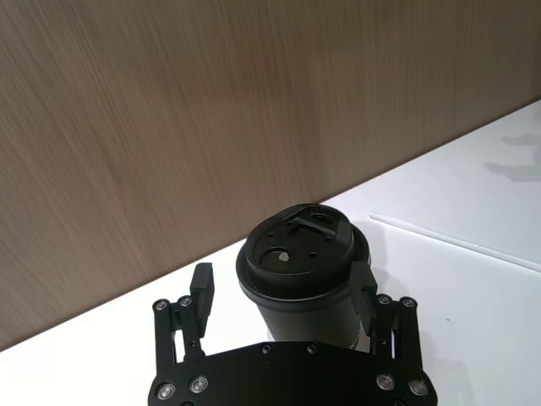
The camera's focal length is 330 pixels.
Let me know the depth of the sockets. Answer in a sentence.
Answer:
I can't see the sockets here.
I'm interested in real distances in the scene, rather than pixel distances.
How far is the point at (x=18, y=74) to the point at (x=38, y=50)? Answer in a sentence.
Answer:
That's roughly 1.0 inches.
At which pixel can you see the cup, and how far away, in inches?
Answer:
(x=299, y=278), 6.8 inches
Based on this photo, what's the distance between the point at (x=44, y=269) and the point at (x=235, y=335)? Tell me briefly.
Answer:
Just about 8.0 inches.
